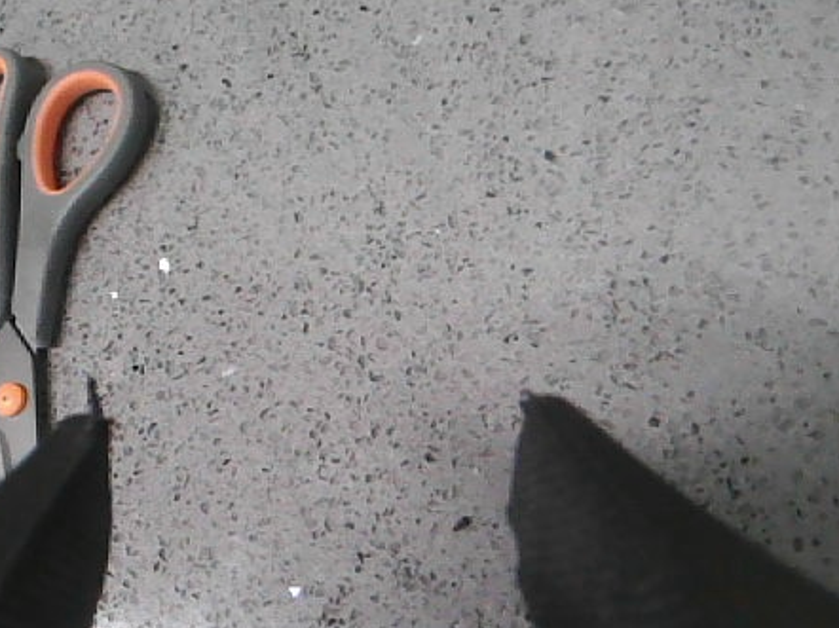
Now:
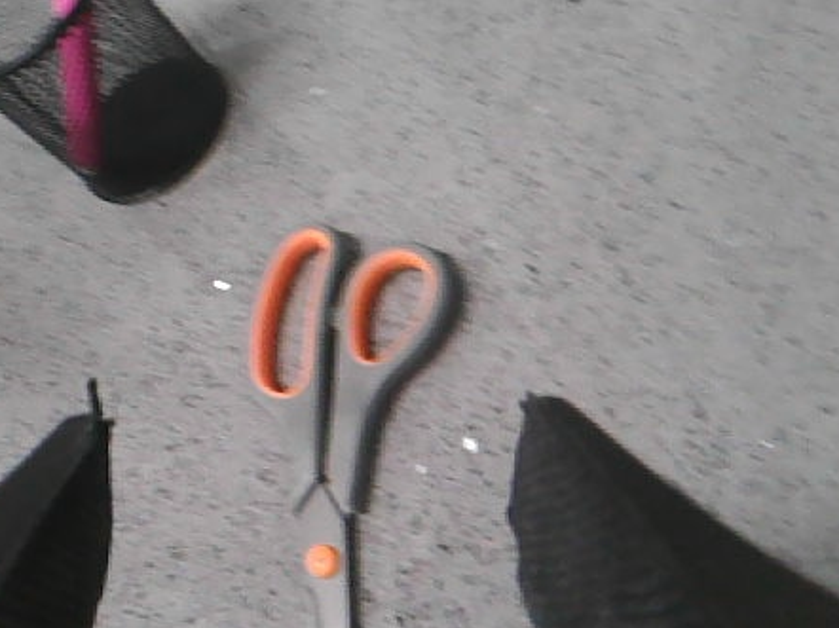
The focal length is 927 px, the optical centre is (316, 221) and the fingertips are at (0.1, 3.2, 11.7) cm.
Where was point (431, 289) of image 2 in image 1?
[122, 110]
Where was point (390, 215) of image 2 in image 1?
[78, 35]
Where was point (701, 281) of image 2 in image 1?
[384, 82]
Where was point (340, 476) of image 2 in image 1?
[27, 312]
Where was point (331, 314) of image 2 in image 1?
[14, 144]
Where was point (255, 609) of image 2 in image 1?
out of view
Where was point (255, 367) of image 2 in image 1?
out of view
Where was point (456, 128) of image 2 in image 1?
out of view
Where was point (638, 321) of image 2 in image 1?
[326, 126]
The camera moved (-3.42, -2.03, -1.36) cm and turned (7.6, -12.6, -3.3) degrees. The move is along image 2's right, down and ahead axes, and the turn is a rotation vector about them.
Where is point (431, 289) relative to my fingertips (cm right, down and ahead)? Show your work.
Match in image 1: (122, 110)
Lens distortion: small
Without the rotation = (122, 110) rotated by (-7.6, 12.6, 3.3) degrees = (332, 230)
Parallax in x = 332 - 431 = -99 px
Pixels from centre = 332 - 316 = 16 px
Depth = (focal length * move right - pixels from centre * move ahead) / parallax = (927 * (-3.42) - 16 * (-1.36)) / (-99) = (-3170.34 - (-21.76)) / (-99) = -3148.58 / (-99) = 31.8 cm
Right of the camera = (x - centre x) * depth / focal length = (431 - 316) * 31.8 / 927 = 3.9 cm
Down from the camera = (y - centre y) * depth / focal length = (289 - 221) * 31.8 / 927 = 2.3 cm
From the fingertips = (right, down, depth) - fingertips = (3.9, 2.3, 31.8) - (0.1, 3.2, 11.7) = (3.8, -0.9, 20.1) cm
If I closed now, would that point be between the fingertips? no
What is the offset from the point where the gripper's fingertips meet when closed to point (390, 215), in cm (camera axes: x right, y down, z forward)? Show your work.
Match in image 1: (78, 35)
Lens distortion: small
Without the rotation = (78, 35) rotated by (-7.6, 12.6, 3.3) degrees = (296, 157)
Parallax in x = 296 - 390 = -94 px
Pixels from centre = 296 - 316 = -20 px
Depth = (focal length * move right - pixels from centre * move ahead) / parallax = (927 * (-3.42) - (-20) * (-1.36)) / (-94) = (-3170.34 - 27.2) / (-94) = -3197.54 / (-94) = 34.0 cm
Right of the camera = (x - centre x) * depth / focal length = (390 - 316) * 34.0 / 927 = 2.7 cm
Down from the camera = (y - centre y) * depth / focal length = (215 - 221) * 34.0 / 927 = -0.2 cm
From the fingertips = (right, down, depth) - fingertips = (2.7, -0.2, 34.0) - (0.1, 3.2, 11.7) = (2.6, -3.4, 22.3) cm
If I closed now, would that point be between the fingertips? no
